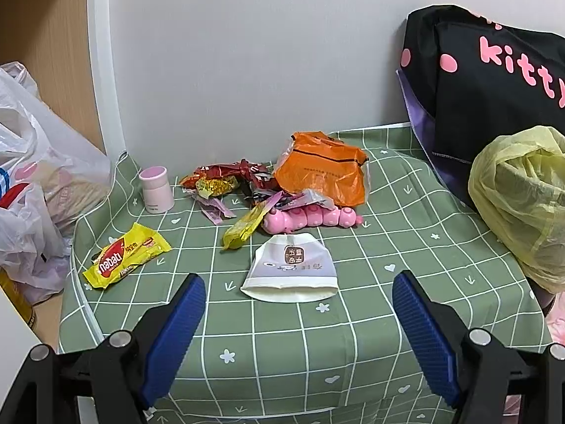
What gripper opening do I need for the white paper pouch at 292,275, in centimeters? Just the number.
9.5
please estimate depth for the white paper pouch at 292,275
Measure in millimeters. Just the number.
317
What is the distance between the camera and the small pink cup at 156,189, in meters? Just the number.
0.454
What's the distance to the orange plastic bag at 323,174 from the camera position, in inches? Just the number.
17.9
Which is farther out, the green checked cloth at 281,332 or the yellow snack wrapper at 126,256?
yellow snack wrapper
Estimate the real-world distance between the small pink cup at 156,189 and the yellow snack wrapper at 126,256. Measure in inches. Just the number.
5.4
